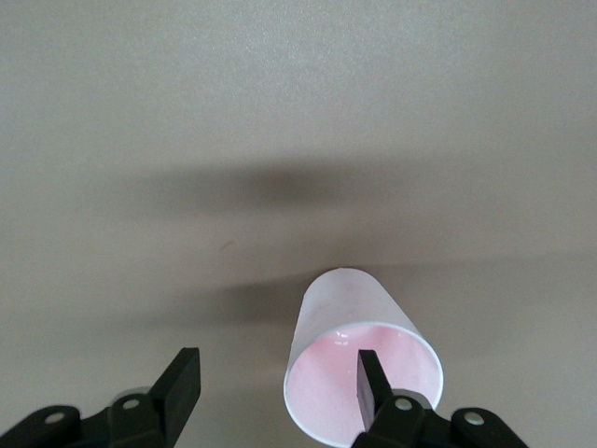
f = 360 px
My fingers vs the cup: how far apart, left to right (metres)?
right: 0.031 m
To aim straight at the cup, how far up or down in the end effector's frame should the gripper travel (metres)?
up: 0.024 m
